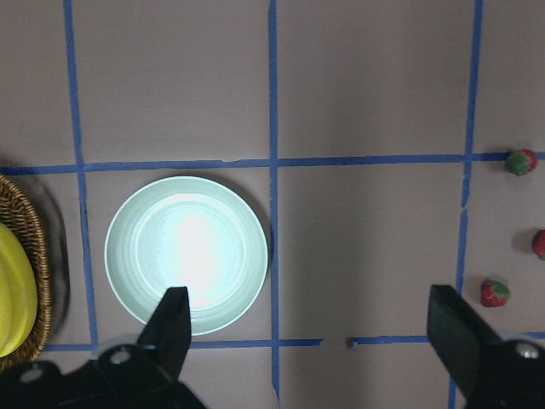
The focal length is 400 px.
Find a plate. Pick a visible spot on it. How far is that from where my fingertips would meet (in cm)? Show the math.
Where the fingertips would meet: at (308, 299), depth ≈ 15.9 cm
Plate: at (186, 232), depth ≈ 49.9 cm
Forward = object depth − fingertip depth = 49.9 − 15.9 = 34.0 cm
Right of the fingertips ≈ -12.9 cm
Down from the fingertips ≈ -0.2 cm
Total distance = √(forward² + right² + down²) = √(34.0² + (-12.9)² + (-0.2)²) = 36.4 cm
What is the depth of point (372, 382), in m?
0.543
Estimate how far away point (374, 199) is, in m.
0.509
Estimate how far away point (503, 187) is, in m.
0.513
